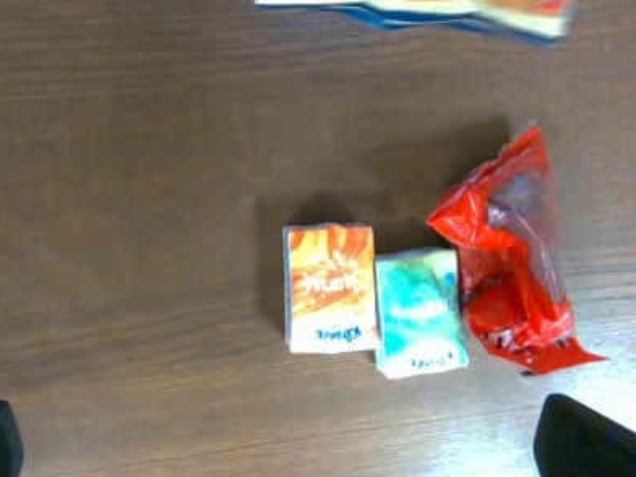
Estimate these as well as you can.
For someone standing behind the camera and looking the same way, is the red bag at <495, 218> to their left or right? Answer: right
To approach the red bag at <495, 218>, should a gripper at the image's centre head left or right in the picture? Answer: right
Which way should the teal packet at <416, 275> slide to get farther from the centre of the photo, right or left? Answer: right
